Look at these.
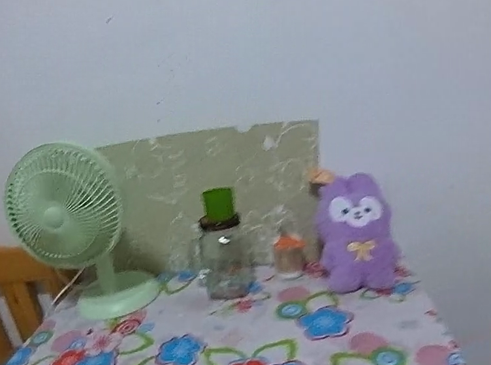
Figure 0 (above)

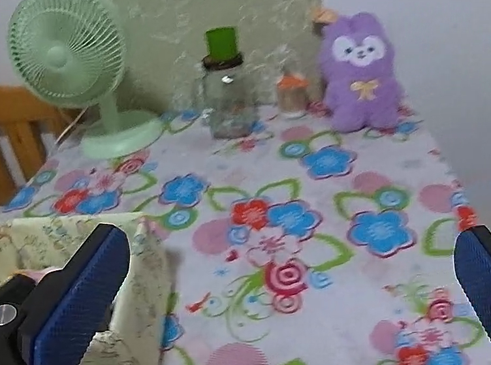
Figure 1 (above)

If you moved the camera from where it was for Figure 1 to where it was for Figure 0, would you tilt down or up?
Up.
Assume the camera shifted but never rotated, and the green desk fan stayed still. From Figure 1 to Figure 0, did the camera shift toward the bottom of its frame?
No.
